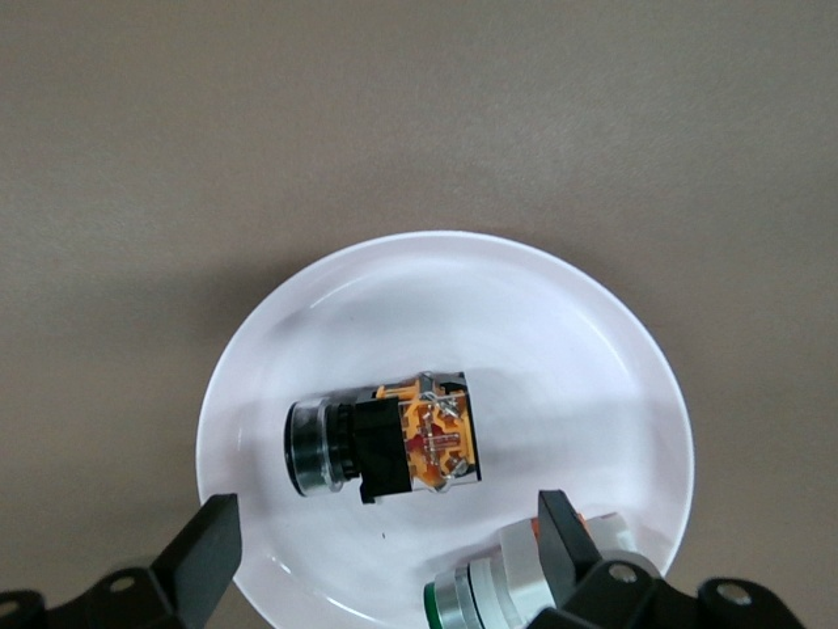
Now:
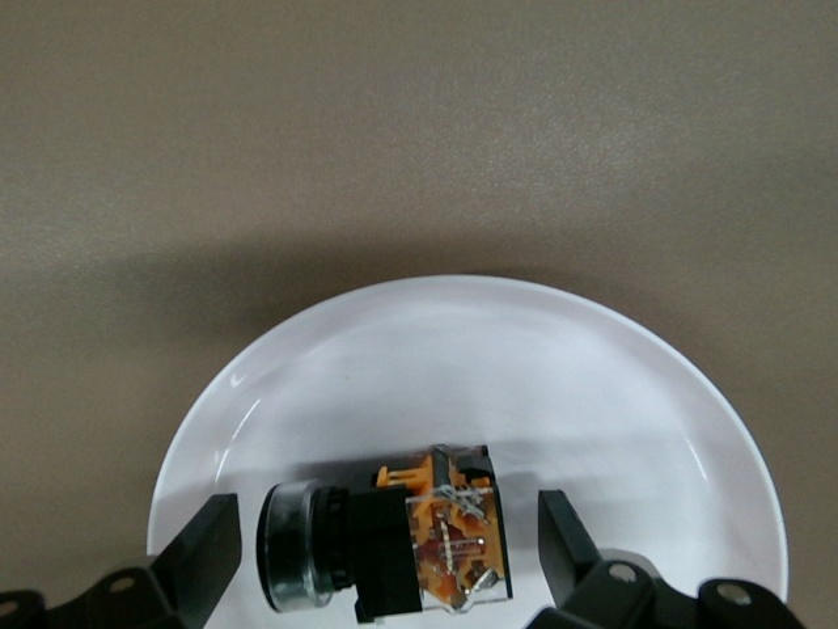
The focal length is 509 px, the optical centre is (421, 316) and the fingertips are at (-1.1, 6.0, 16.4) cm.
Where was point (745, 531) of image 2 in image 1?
[665, 435]
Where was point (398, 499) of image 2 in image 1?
[393, 406]
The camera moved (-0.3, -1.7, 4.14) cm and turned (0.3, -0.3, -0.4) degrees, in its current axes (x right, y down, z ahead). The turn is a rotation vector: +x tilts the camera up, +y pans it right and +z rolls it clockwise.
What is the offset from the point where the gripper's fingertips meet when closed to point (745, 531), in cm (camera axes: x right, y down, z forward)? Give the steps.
Same point in image 1: (665, 435)
Lens distortion: small
Without the rotation = (665, 435) rotated by (-0.3, 0.3, 0.4) degrees = (668, 440)
Disparity in y = 440 - 531 = -91 px
Pixels from centre = 440 - 316 = 124 px
Depth = (focal length × move down - pixels from centre × move ahead) / disparity = (509 × (-1.7) - 124 × 4.14) / (-91) = (-865.3 - 513.36) / (-91) = -1378.66 / (-91) = 15.2 cm
Right of the camera = (x - centre x) × depth / focal length = (745 - 421) × 15.2 / 509 = 9.7 cm
Down from the camera = (y - centre y) × depth / focal length = (531 - 316) × 15.2 / 509 = 6.4 cm
Offset = (right, down, depth) - fingertips = (9.7, 6.4, 15.2) - (-1.1, 6.0, 16.4) = (10.8, 0.4, -1.2) cm
Between the fingers? no
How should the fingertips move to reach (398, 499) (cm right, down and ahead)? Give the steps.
Same point in image 1: (393, 406)
Lens distortion: small
Without the rotation = (393, 406) rotated by (-0.3, 0.3, 0.4) degrees = (395, 409)
Disparity in y = 409 - 499 = -90 px
Pixels from centre = 409 - 316 = 93 px
Depth = (focal length × move down - pixels from centre × move ahead) / disparity = (509 × (-1.7) - 93 × 4.14) / (-90) = (-865.3 - 385.02) / (-90) = -1250.32 / (-90) = 13.9 cm
Right of the camera = (x - centre x) × depth / focal length = (398 - 421) × 13.9 / 509 = -0.6 cm
Down from the camera = (y - centre y) × depth / focal length = (499 - 316) × 13.9 / 509 = 5.0 cm
Offset = (right, down, depth) - fingertips = (-0.6, 5.0, 13.9) - (-1.1, 6.0, 16.4) = (0.5, -1.0, -2.5) cm
Between the fingers? maybe
